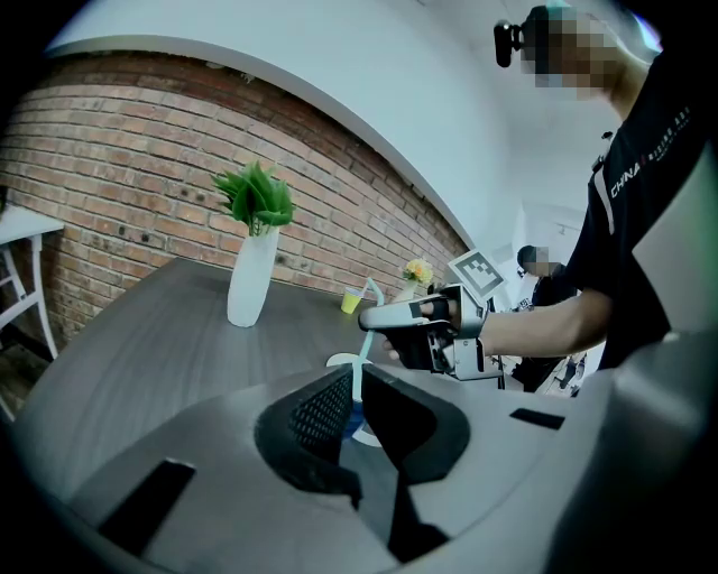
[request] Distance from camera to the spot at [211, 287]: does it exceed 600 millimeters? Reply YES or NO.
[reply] NO
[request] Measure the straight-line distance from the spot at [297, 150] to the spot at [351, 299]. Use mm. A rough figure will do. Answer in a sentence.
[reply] The distance of the spot at [297, 150] from the spot at [351, 299] is about 597 millimeters.
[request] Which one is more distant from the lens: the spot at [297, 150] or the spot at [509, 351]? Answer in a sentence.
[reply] Looking at the spot at [297, 150] and the spot at [509, 351], the one further back is the spot at [297, 150].
